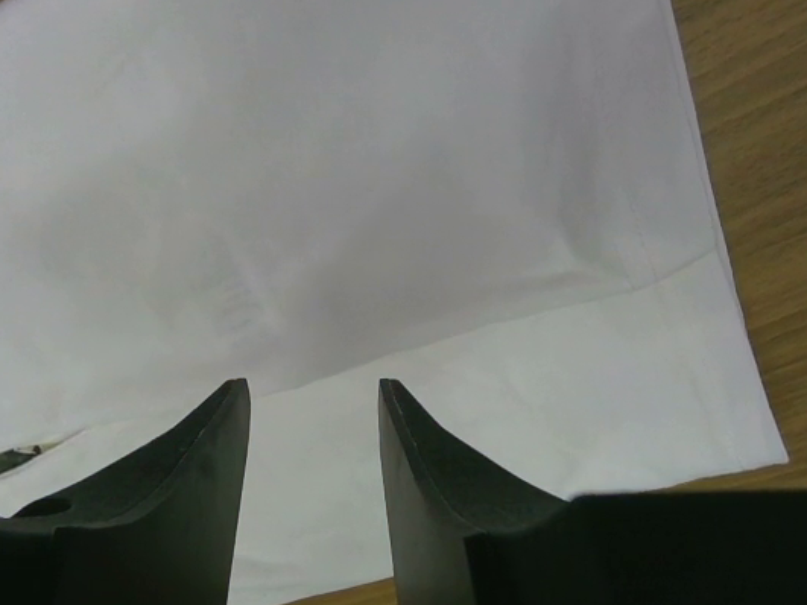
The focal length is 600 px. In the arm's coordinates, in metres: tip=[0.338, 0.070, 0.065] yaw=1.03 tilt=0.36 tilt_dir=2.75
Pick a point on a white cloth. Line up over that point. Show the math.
White cloth: at (309, 171)
Spot straight below the gripper: (324, 297)
Error right in the image ≈ -0.004 m
Error up in the image ≈ 0.041 m
Image right, in the arm's axes = (cos(yaw), sin(yaw)) = (cos(1.03), sin(1.03)) = (0.515, 0.857)
Image up, in the arm's axes = (-sin(yaw), cos(yaw)) = (-0.857, 0.515)
Move = error right · image right + error up · image up = -0.004 · (0.515, 0.857) + 0.041 · (-0.857, 0.515) = (-0.037, 0.018) m
New position = tip + move = (0.338, 0.070) + (-0.037, 0.018) = (0.301, 0.088) m
Length of the move = √((-0.037)² + 0.018²) = 0.041 m
Already lined up (within 0.02 m)? 0.041 ≥ 0.02, so no
